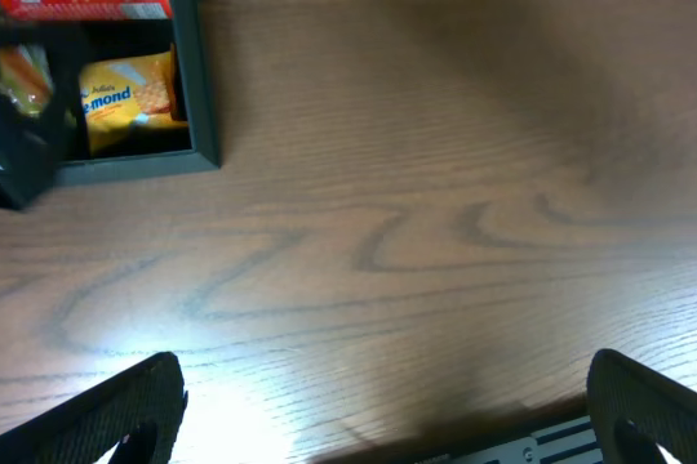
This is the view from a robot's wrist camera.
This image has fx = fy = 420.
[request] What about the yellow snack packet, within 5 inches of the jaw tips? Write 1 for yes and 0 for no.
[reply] 0
